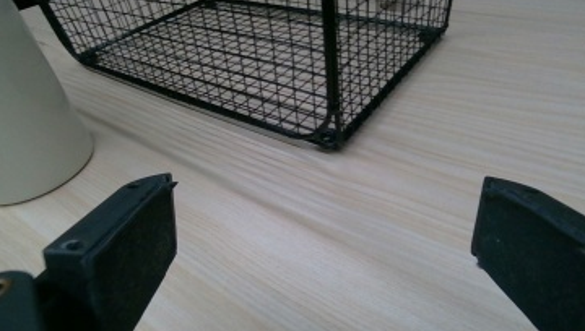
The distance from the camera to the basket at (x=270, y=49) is 34.4 centimeters.
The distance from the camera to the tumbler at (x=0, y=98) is 18.3 centimeters.
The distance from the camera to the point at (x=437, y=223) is 17.7 centimeters.
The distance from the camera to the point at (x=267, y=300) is 15.5 centimeters.
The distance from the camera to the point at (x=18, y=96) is 19.0 centimeters.
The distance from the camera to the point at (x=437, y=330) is 13.9 centimeters.
